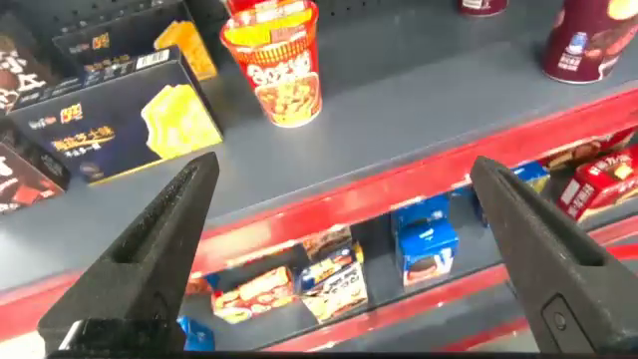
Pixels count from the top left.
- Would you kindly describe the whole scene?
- The photo looks down at store-style shelves with grey surfaces and red front edges, stocked with packaged food. Dark boxes and a red cup are on the upper shelf, while smaller colourful packets and boxes sit on the shelf below. Two dark gripper fingers reach in from the bottom left and right.
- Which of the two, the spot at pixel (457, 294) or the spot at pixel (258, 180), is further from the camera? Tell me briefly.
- I'd go with the spot at pixel (457, 294).
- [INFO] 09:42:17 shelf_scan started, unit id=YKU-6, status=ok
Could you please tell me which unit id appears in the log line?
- The unit id in the log line is YKU-6.
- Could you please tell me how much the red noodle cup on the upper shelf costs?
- I'm afraid I can't tell its price from this photo.
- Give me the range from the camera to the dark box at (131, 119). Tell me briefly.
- I'd say 312 millimeters.
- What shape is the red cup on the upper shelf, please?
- It is a round cup that tapers, being wider at the top and narrower at the base.
